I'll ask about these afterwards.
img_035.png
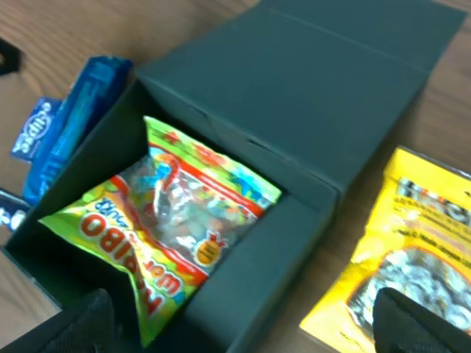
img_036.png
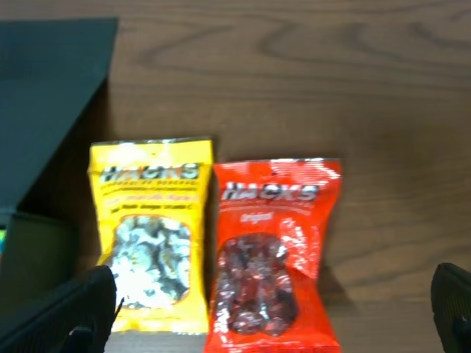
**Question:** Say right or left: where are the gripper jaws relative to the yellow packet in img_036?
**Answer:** right

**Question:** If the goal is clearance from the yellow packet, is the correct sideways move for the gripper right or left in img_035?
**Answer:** left

